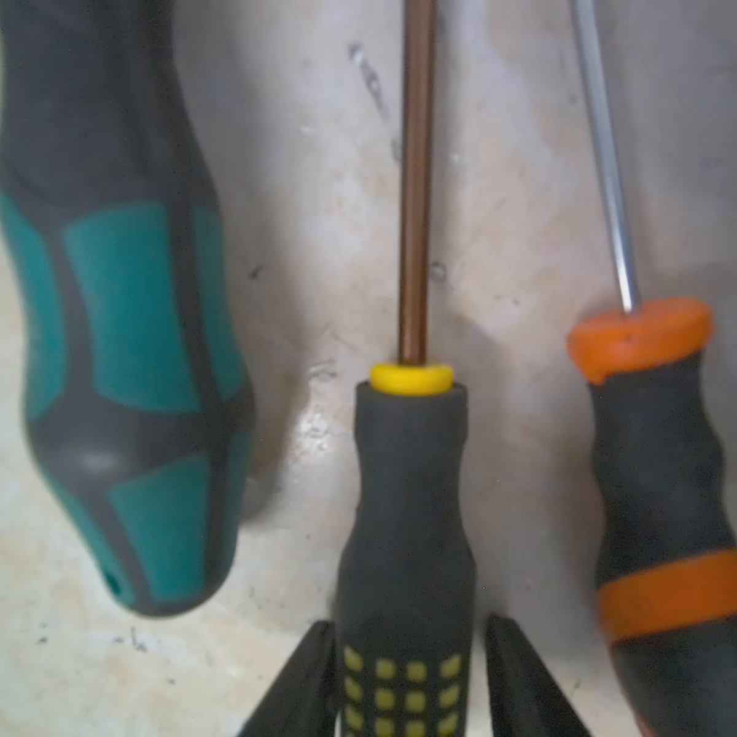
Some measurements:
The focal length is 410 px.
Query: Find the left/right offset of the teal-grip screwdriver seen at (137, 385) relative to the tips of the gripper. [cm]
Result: 3.6 centimeters left, approximately.
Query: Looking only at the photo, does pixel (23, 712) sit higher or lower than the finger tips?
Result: In the photo, pixel (23, 712) appears lower than the finger tips.
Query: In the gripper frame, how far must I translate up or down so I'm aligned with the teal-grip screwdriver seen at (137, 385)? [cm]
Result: 6.5 centimeters up.
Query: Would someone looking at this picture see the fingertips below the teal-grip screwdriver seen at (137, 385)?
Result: Yes.
